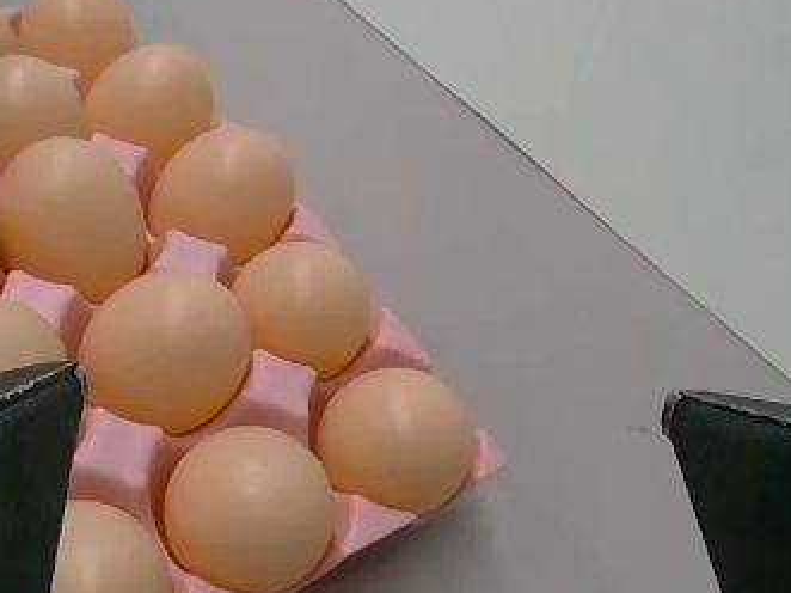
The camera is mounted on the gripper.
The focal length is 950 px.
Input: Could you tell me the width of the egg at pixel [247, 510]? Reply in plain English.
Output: The egg at pixel [247, 510] has a width of 1.5 in.
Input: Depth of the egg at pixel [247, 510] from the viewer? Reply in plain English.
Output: By my estimate, the egg at pixel [247, 510] is 8.0 in from the camera.
